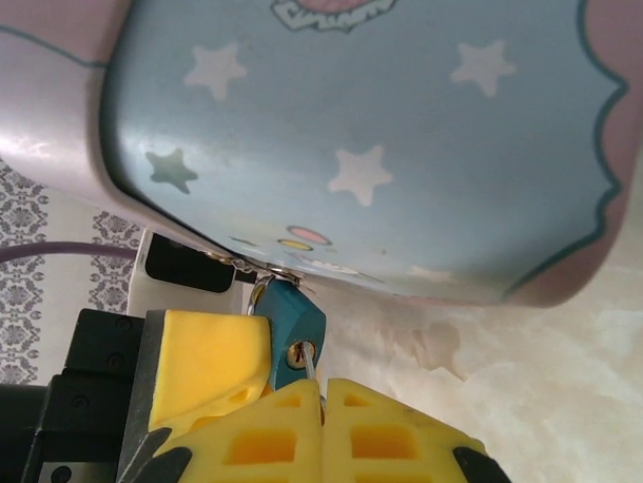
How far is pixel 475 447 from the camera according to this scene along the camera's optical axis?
2.50 inches

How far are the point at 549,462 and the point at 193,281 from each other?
0.539 ft

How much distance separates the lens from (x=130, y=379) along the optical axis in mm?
159

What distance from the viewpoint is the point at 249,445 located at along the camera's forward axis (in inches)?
2.76

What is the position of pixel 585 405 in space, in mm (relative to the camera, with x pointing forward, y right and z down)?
(139, 90, 56)

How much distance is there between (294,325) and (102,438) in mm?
93

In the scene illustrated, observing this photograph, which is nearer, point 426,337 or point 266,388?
point 266,388

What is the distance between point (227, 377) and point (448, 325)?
5.16 inches

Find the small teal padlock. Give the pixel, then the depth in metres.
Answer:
[291,323], 0.117 metres

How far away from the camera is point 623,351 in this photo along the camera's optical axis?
0.424 feet

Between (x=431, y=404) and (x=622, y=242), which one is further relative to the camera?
(x=431, y=404)

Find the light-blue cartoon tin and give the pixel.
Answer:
(385, 126)

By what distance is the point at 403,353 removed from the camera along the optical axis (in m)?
0.24

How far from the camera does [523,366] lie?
6.47 inches

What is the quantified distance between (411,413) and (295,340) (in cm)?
5.0

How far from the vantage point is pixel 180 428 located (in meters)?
0.11

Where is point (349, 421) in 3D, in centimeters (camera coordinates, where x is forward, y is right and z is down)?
(7.1, 0.5, 3.1)

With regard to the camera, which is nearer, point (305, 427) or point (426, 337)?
point (305, 427)

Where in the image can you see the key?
(312, 363)

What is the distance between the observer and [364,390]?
8.3cm
